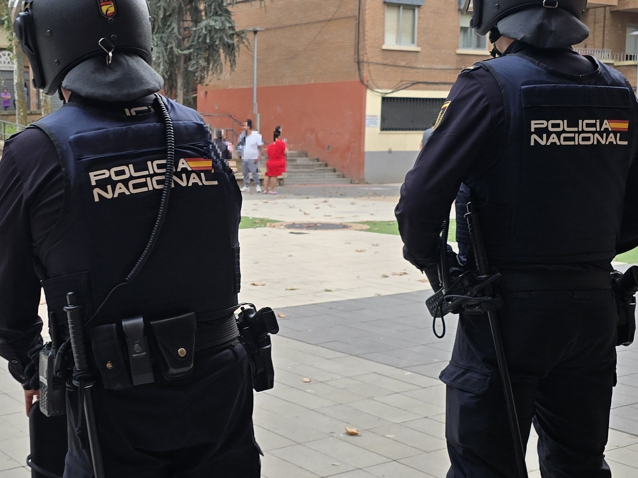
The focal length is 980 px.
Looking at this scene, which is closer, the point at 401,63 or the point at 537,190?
the point at 537,190

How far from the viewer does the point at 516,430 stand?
3.11 meters

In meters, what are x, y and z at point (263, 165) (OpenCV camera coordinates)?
(-1.91, -2.49, 33.33)

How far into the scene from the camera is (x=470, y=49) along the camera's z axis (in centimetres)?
3384

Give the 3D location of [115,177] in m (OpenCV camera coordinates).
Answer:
(-0.52, -0.16, 2.45)

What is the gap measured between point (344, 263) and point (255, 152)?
1332cm

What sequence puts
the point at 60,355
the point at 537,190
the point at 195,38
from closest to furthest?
the point at 60,355 < the point at 537,190 < the point at 195,38

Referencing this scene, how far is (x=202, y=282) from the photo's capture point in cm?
259

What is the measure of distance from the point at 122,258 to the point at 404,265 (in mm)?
10312

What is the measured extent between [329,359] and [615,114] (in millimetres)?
4208

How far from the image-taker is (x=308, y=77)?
33.7 metres

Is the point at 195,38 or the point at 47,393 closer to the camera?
the point at 47,393

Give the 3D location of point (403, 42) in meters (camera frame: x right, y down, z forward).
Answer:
(2.65, -6.36, 32.41)

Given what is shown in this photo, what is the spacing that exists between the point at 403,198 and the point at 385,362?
4091 mm

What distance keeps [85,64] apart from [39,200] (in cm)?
43

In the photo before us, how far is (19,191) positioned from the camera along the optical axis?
8.10 feet

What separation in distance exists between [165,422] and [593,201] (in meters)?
1.59

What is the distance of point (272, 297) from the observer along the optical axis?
32.2 ft

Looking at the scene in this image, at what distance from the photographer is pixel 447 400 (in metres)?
3.28

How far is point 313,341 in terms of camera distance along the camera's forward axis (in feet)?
25.7

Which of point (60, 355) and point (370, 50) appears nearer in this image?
point (60, 355)

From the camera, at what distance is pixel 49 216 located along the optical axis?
8.05ft

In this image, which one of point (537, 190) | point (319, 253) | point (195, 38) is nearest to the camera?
point (537, 190)
